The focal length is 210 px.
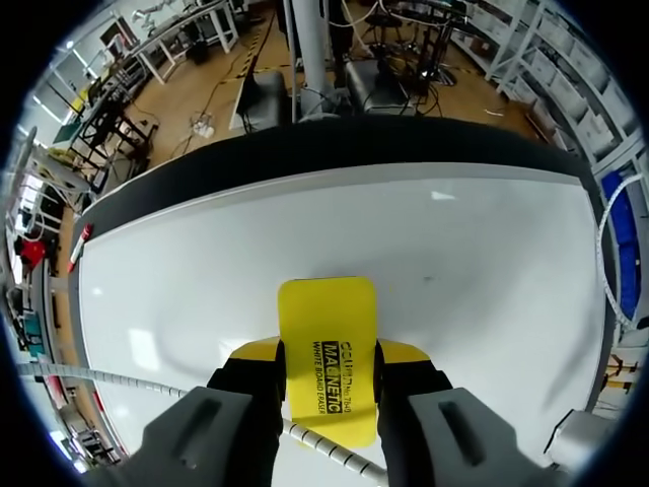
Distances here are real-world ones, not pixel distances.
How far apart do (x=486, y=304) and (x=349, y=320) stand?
0.122m

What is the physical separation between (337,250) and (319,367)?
0.266 ft

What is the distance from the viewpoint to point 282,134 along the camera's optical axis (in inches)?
6.92

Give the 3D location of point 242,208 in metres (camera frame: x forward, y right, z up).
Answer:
(0.159, -0.070, 0.032)

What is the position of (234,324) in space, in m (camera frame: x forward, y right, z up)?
(0.141, -0.071, -0.056)

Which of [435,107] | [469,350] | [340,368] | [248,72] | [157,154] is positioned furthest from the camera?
[157,154]

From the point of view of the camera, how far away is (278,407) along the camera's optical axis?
0.067 m

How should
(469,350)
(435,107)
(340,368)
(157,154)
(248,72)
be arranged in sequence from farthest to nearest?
(157,154)
(435,107)
(248,72)
(469,350)
(340,368)

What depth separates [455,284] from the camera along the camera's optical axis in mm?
137

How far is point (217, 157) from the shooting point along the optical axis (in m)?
0.175

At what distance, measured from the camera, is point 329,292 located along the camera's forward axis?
95 mm

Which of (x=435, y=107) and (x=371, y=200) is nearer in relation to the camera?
(x=371, y=200)

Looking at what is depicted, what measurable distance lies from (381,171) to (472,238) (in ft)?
0.297

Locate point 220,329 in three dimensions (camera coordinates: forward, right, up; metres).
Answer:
(0.140, -0.084, -0.062)

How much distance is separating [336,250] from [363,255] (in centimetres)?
1.9

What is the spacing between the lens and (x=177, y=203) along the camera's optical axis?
167mm

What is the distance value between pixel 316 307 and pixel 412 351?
0.159ft

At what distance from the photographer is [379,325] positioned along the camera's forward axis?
0.135 metres

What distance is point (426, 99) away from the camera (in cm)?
108.3

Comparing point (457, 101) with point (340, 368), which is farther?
point (457, 101)

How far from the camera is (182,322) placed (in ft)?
0.468

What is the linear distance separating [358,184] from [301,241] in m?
0.061

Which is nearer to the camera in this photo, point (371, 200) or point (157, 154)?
point (371, 200)
